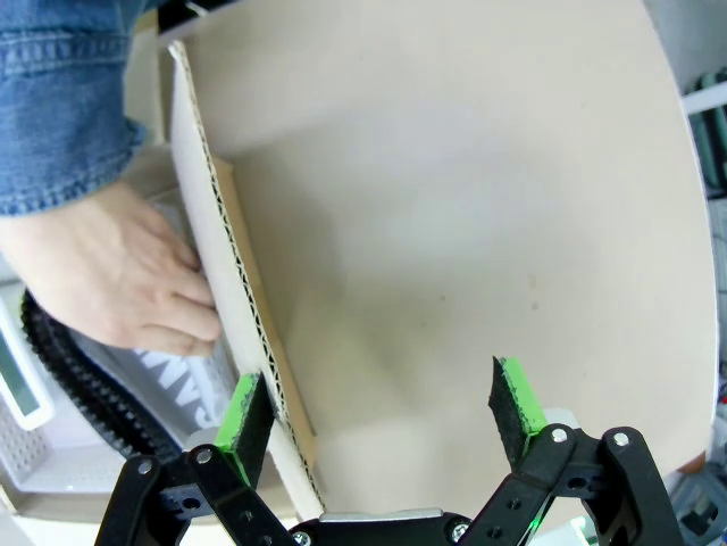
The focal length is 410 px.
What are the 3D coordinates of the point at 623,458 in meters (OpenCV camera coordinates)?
(0.062, 0.042, 0.078)

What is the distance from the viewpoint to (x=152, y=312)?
0.688 ft

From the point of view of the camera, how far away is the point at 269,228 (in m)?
0.328

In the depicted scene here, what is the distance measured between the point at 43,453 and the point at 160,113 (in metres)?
0.413

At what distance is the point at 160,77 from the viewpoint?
0.217m

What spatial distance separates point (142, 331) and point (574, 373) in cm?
34.7

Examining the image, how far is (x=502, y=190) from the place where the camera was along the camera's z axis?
0.318 metres

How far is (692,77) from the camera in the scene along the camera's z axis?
981 mm

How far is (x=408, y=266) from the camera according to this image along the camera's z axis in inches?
12.96

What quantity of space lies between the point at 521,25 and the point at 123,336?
387 millimetres

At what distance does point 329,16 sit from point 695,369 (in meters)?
0.503

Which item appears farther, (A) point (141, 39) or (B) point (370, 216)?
(B) point (370, 216)

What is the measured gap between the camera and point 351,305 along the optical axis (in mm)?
335

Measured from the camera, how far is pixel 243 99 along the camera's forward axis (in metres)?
0.313

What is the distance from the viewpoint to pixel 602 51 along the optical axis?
295 mm

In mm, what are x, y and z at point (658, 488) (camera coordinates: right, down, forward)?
(66, 46, 68)

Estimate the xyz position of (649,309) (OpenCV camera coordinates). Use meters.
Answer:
(0.273, 0.026, 0.328)

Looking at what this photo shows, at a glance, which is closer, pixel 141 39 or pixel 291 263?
pixel 141 39

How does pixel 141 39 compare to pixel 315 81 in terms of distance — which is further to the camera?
pixel 315 81

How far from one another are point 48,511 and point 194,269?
19.59 inches

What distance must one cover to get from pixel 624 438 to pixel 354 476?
316 millimetres
